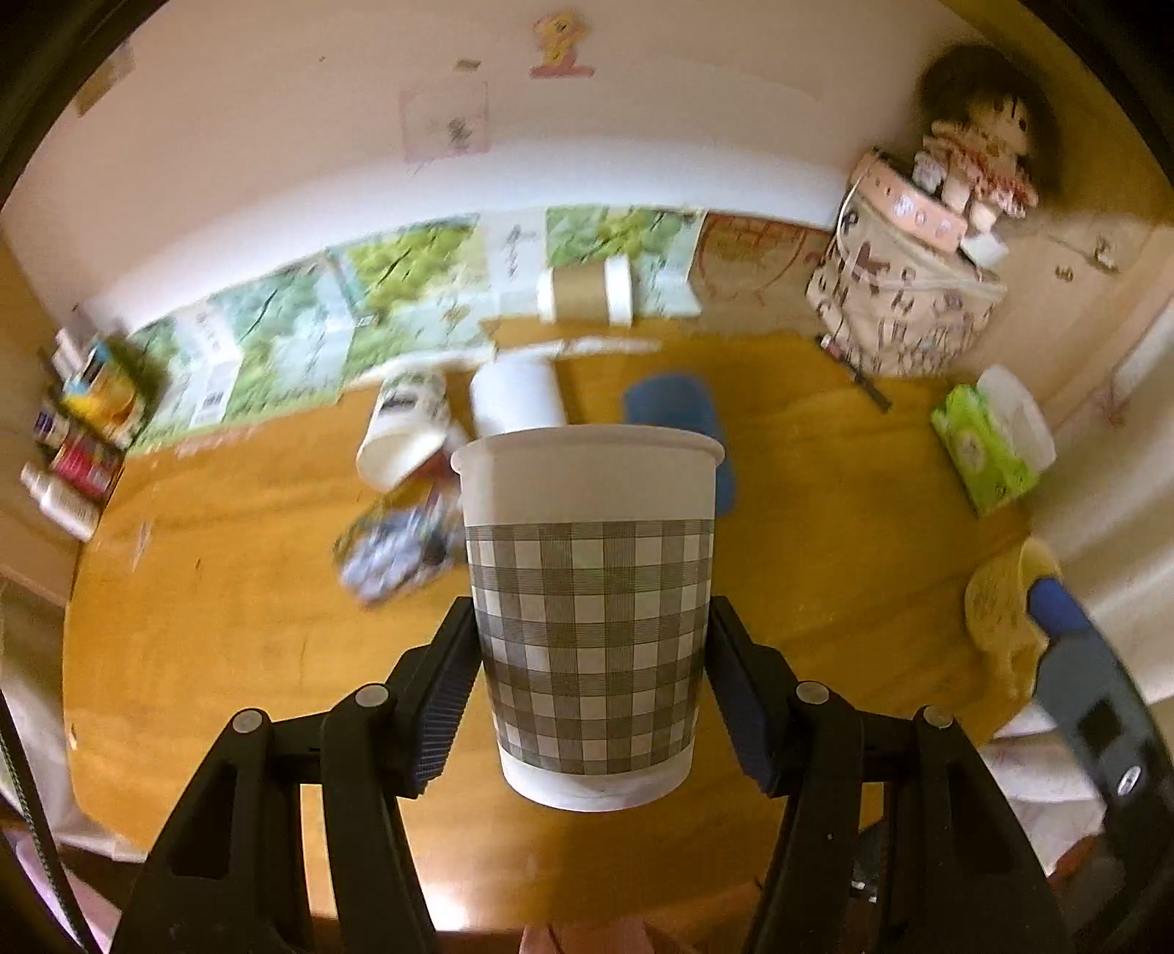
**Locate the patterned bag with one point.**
903,301

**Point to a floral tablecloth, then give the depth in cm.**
I can't answer that: there isn't a floral tablecloth in the photo.

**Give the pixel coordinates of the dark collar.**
The camera can't see the dark collar from here.

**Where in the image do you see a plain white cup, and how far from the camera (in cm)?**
518,401, 31 cm

